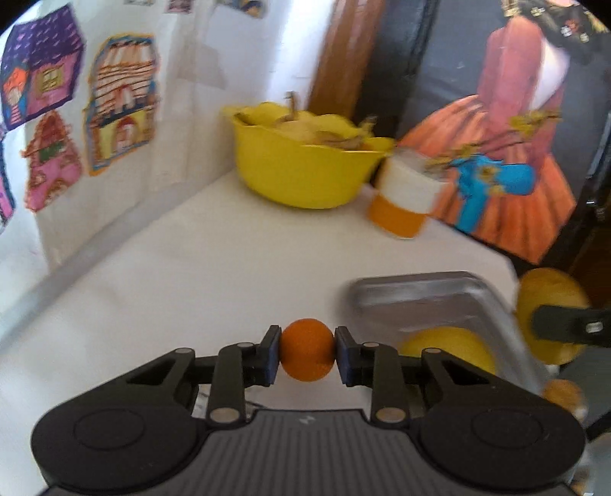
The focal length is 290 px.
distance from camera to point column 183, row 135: 245 millimetres.
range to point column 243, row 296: 215 millimetres.
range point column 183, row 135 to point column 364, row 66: 301 millimetres.
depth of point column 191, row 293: 201 millimetres.
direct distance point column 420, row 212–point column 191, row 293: 271 millimetres.
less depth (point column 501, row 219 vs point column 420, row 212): Point column 420, row 212.
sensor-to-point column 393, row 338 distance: 215 millimetres.
